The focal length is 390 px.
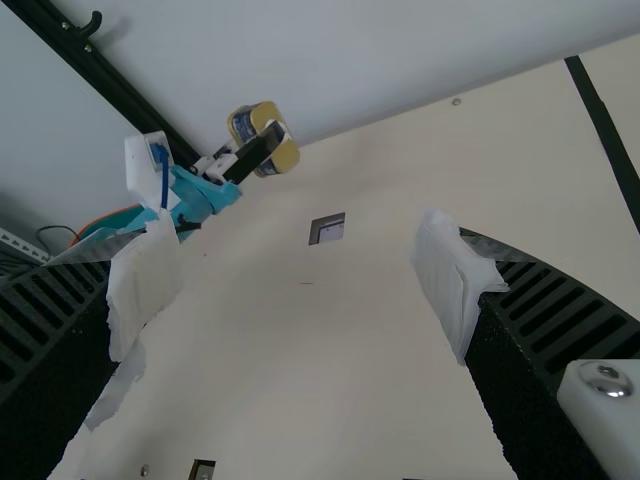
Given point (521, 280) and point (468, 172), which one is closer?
point (521, 280)

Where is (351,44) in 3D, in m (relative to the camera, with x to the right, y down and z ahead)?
(0.052, -0.331, 0.663)

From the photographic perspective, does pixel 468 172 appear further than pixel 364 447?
Yes

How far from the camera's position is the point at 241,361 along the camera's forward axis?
568 millimetres

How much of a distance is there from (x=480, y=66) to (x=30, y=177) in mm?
1109

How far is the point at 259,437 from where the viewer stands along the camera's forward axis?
489mm

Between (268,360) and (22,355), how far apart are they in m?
0.498

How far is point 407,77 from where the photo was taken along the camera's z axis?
2.280 feet

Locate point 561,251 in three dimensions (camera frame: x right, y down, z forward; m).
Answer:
(0.268, 0.014, 0.433)

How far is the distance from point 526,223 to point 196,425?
511 mm

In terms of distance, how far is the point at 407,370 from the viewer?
17.54 inches

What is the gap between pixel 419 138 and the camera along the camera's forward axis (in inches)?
25.05

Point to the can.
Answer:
(287,157)

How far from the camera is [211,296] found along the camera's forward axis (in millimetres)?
676

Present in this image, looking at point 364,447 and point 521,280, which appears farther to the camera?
point 364,447

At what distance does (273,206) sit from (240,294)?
0.178 m

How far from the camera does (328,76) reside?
715 millimetres

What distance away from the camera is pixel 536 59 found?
0.634 metres
